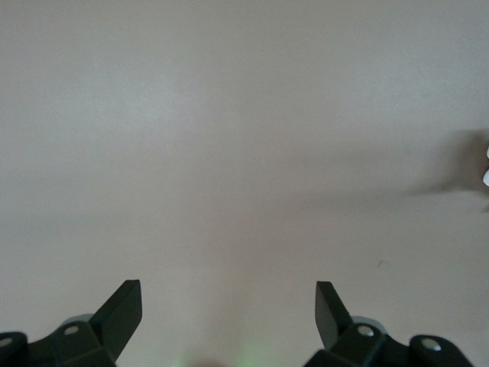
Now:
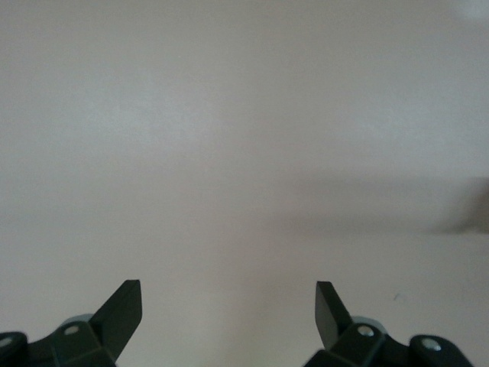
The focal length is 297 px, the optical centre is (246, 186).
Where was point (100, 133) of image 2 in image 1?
[53, 119]
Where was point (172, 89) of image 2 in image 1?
[121, 65]
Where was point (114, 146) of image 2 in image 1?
[70, 131]
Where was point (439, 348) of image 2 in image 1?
on the gripper
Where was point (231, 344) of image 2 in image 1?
[214, 323]
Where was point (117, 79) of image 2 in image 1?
[62, 59]
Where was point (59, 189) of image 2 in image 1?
[21, 181]
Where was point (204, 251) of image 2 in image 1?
[176, 232]
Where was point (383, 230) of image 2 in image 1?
[360, 195]
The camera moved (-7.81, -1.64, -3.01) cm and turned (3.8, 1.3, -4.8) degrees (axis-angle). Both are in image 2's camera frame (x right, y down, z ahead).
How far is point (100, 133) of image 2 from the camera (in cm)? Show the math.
Same point in image 1: (53, 119)
Lens distortion: small
Corrected for the turn = (53, 119) rotated by (-3.8, -1.3, 4.8) degrees = (52, 122)
Parallax in x = 52 - 100 = -48 px
Pixels from centre = 52 - 246 = -194 px
Depth = (focal length · move right - pixels from centre · move ahead) / parallax = (297 · (-7.81) - (-194) · (-3.01)) / (-48) = (-2319.57 - 583.94) / (-48) = -2903.51 / (-48) = 60.5 cm
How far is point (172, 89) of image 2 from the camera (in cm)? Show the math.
Same point in image 1: (121, 65)
Lens distortion: small
Corrected for the turn = (121, 65) rotated by (-3.8, -1.3, 4.8) degrees = (126, 76)
Parallax in x = 126 - 172 = -46 px
Pixels from centre = 126 - 246 = -120 px
Depth = (focal length · move right - pixels from centre · move ahead) / parallax = (297 · (-7.81) - (-120) · (-3.01)) / (-46) = (-2319.57 - 361.2) / (-46) = -2680.77 / (-46) = 58.3 cm
